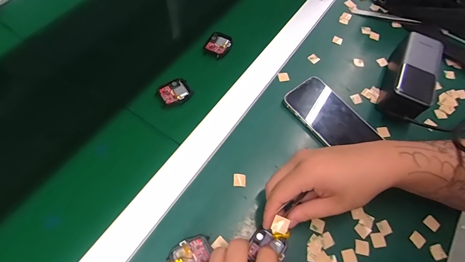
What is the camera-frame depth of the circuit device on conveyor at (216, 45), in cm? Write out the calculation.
Edge pixels: (230, 36), (216, 58)
True size across the view ≈ 4.1 cm
Size in pixels = sqrt((230 - 216)^2 + (58 - 36)^2) = 26 px
Focal length ≈ 280 px
Distance = focal length * true size / size in pixels = 280 * 4.1 / 26 = 44.2 cm
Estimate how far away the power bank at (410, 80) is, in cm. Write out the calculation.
Edge pixels: (421, 34), (401, 116)
True size across the view ≈ 12.7 cm
Size in pixels = sqrt((421 - 401)^2 + (116 - 34)^2) = 84 px
Distance = focal length * true size / size in pixels = 280 * 12.7 / 84 = 42.3 cm
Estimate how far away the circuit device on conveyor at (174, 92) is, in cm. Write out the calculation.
Edge pixels: (162, 100), (188, 85)
True size across the view ≈ 4.3 cm
Size in pixels = sqrt((188 - 162)^2 + (100 - 85)^2) = 30 px
Distance = focal length * true size / size in pixels = 280 * 4.3 / 30 = 40.1 cm
